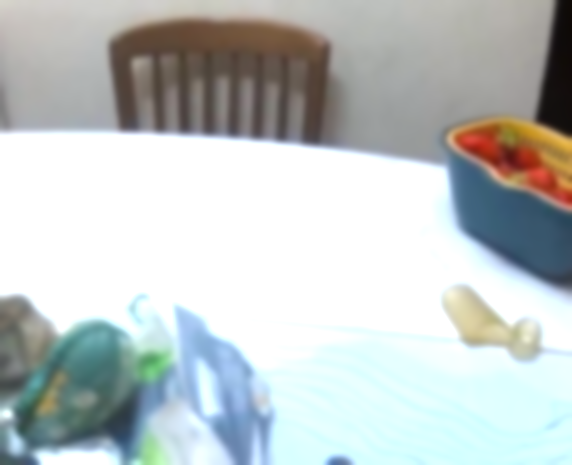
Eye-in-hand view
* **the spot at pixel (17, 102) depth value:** 126.8 cm.
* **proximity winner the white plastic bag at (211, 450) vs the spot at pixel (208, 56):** The white plastic bag at (211, 450).
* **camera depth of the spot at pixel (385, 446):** 28.3 cm.
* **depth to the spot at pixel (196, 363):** 23.0 cm.
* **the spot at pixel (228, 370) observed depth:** 24.2 cm.
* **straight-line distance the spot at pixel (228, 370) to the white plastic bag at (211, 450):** 4.5 cm.
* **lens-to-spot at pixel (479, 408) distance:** 31.2 cm.
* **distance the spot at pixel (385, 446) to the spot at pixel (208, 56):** 104.1 cm.
